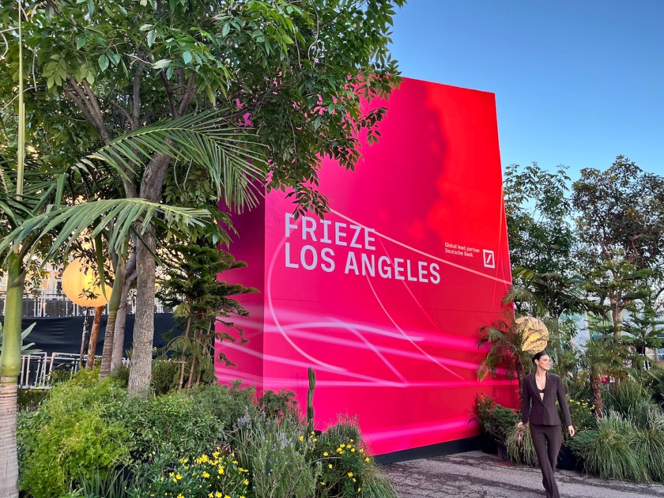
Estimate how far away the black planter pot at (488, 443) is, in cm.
825.0
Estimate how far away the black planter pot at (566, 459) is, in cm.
705.5
